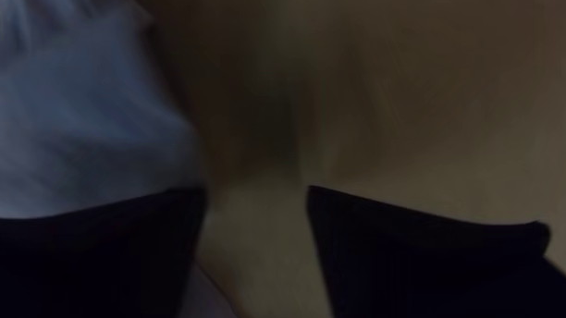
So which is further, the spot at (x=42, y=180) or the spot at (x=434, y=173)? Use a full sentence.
For the spot at (x=42, y=180) versus the spot at (x=434, y=173), the deeper object is the spot at (x=434, y=173).
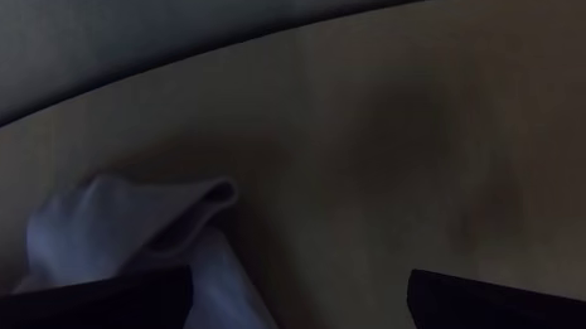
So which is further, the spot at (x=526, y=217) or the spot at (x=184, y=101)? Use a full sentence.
For the spot at (x=526, y=217) versus the spot at (x=184, y=101), the deeper object is the spot at (x=184, y=101).
